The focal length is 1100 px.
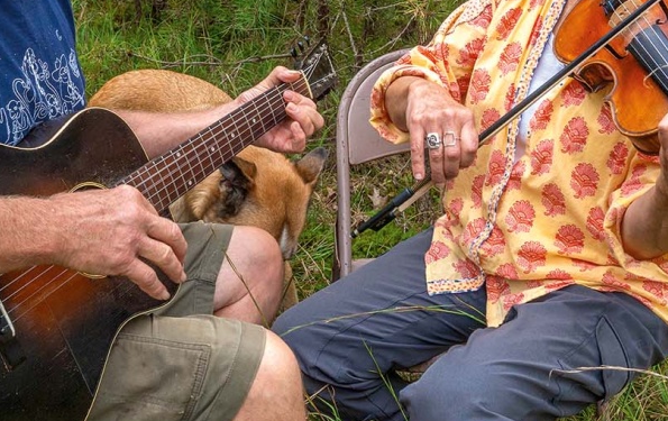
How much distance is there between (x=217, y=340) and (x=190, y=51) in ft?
7.56

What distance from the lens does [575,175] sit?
2.30 metres

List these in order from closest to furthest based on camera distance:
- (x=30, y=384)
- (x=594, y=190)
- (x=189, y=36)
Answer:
(x=30, y=384)
(x=594, y=190)
(x=189, y=36)

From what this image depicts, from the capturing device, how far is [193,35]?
4.27 m

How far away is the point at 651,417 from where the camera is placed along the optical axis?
268cm

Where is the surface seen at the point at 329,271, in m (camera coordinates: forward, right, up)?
(3.45, -0.01, -0.19)

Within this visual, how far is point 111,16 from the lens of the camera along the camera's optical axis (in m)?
4.22

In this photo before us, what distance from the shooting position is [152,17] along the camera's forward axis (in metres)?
4.40

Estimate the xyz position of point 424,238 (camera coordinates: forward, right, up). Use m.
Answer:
(2.67, 0.22, -0.07)

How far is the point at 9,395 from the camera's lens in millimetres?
1908

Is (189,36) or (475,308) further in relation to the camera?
(189,36)

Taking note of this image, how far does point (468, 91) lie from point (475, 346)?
1.99 ft

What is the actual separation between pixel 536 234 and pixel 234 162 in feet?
3.99

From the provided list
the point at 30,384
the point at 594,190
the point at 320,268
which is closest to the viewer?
the point at 30,384

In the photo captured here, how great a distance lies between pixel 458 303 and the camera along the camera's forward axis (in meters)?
2.48

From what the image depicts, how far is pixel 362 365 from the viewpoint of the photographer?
249 centimetres

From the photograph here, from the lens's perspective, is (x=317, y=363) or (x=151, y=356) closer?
(x=151, y=356)

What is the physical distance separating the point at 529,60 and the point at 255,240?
2.90ft

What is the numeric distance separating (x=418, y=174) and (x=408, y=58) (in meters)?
0.42

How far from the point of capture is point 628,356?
2.24 meters

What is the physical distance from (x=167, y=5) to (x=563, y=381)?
8.92 ft

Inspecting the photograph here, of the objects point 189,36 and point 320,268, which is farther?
point 189,36

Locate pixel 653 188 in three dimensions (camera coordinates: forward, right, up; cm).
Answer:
(207, 60, 4)
